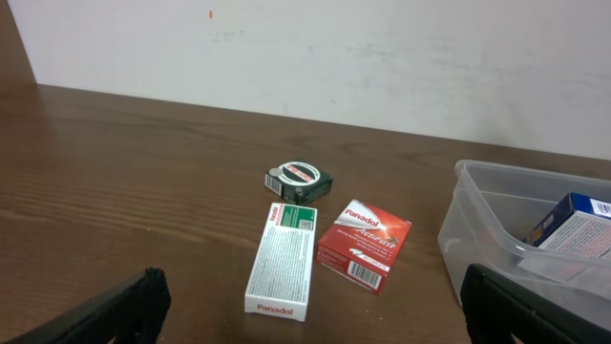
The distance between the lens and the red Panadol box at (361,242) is 12 inches.
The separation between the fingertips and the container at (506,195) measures 13 inches.
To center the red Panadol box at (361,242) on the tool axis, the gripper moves 2 inches to the right and 5 inches down.
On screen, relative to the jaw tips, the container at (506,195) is higher.
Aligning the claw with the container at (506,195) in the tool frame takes 8 inches to the right and 4 inches down.
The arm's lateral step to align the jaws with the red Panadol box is 2 inches to the right.
